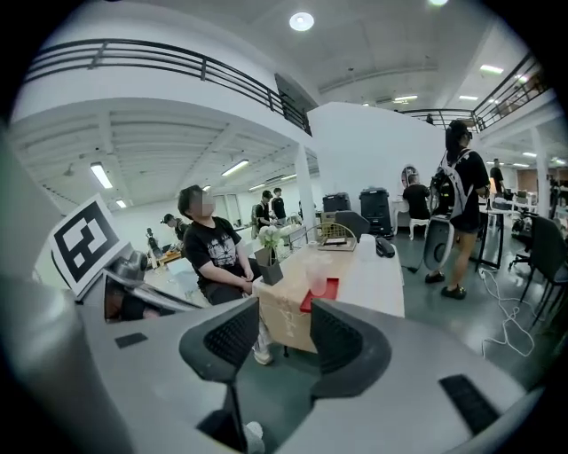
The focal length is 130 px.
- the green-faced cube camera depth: not visible
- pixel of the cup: <319, 282>
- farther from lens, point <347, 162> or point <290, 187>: point <290, 187>
